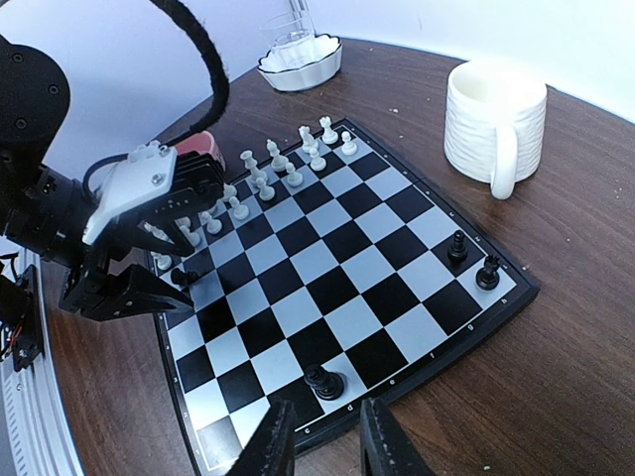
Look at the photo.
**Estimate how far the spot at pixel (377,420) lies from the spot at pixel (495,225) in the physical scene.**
Around 23.6 cm.

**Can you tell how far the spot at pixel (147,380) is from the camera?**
The depth is 25.8 cm.

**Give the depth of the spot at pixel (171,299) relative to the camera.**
Looks like 23.1 cm.

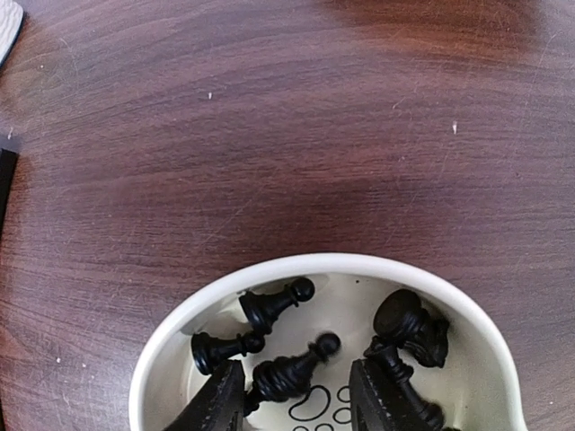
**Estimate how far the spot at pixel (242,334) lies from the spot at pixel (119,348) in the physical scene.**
Around 6.9 cm.

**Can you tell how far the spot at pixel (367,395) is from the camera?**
The depth is 7.3 cm.

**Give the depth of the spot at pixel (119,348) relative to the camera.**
Looks like 11.7 cm.

